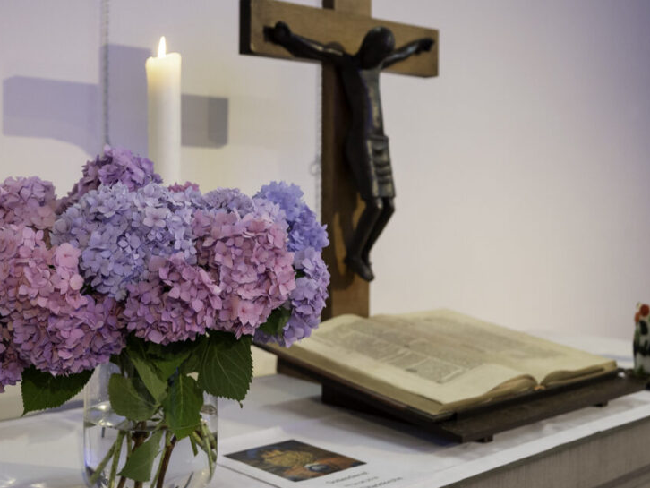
The white candle measures 4 cm across.
The overall length of the bronze christ figure works out to 31 cm.
